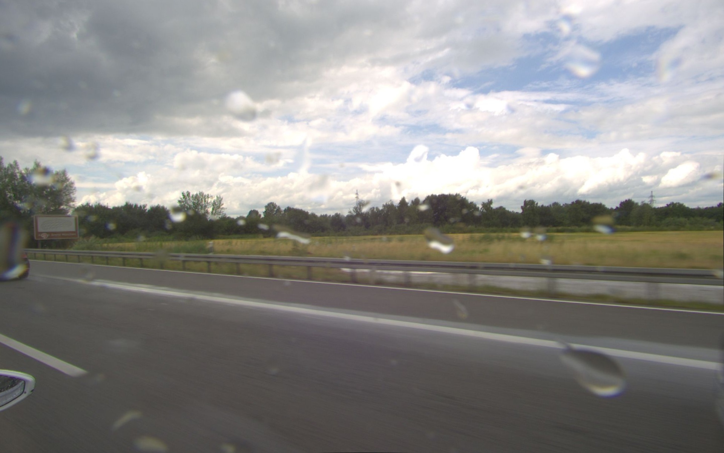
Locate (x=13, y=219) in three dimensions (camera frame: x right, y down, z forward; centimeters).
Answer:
(-3811, -141, 4047)

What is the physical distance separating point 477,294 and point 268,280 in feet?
22.0

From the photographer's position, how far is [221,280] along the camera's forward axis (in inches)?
489

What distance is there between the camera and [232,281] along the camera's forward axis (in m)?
12.3

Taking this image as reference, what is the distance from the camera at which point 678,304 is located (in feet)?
26.8

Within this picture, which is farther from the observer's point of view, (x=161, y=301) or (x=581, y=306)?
(x=161, y=301)

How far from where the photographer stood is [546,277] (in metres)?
9.22

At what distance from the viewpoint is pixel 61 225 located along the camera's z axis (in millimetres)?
39484

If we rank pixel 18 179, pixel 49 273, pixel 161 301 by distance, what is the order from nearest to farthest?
pixel 161 301, pixel 49 273, pixel 18 179

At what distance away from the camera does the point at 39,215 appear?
38.1 meters

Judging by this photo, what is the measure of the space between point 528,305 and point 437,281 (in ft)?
14.5

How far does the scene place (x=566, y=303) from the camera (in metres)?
8.03

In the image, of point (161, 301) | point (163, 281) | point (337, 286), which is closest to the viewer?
point (161, 301)

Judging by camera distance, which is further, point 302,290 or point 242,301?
point 302,290

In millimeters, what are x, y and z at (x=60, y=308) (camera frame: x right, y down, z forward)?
(-6288, 1501, 7722)

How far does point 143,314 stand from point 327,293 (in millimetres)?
4071

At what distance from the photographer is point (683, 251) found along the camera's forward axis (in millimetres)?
24521

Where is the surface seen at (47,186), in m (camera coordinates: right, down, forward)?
(-35.90, -5.17, 42.17)

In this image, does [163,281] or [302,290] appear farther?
[163,281]

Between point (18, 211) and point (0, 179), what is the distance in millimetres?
3685

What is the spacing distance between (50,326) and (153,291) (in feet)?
12.1

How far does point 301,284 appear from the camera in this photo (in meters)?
11.4

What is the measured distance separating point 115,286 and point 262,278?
14.1 feet
